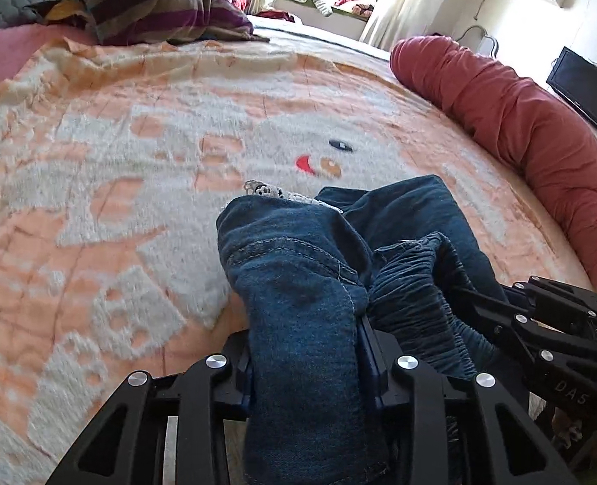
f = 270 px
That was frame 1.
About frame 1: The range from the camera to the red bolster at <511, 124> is 50.4 centimeters.
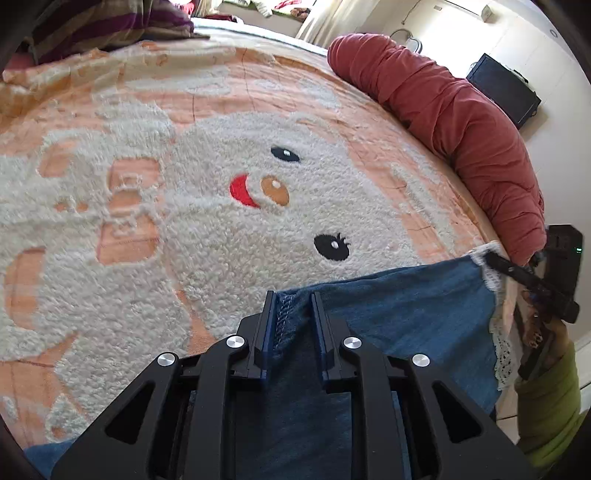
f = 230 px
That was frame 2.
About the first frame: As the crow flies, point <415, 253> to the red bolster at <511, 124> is 72.8 centimeters.
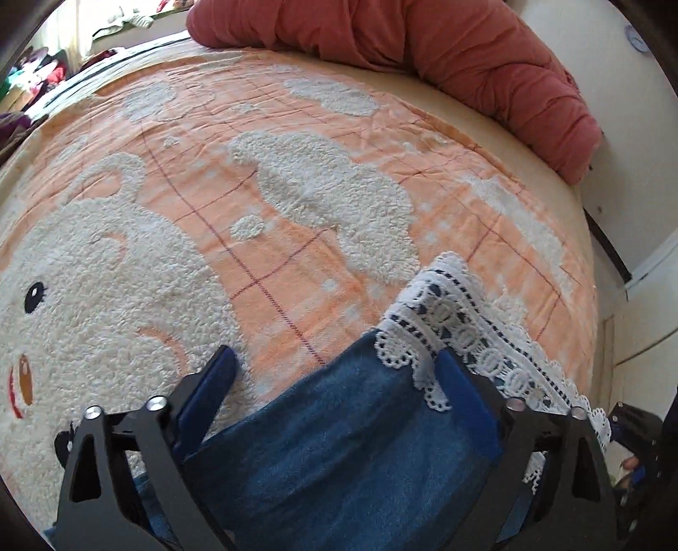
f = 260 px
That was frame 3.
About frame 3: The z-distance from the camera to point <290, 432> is 8.0 centimeters.
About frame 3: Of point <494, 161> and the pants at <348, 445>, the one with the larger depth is point <494, 161>.
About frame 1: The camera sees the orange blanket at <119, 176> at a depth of 20.2 centimeters.
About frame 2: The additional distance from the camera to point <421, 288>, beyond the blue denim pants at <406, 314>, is 2.2 centimeters.
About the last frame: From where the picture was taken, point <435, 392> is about 9.5 centimeters away.
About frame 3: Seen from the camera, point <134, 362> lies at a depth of 9.4 centimeters.
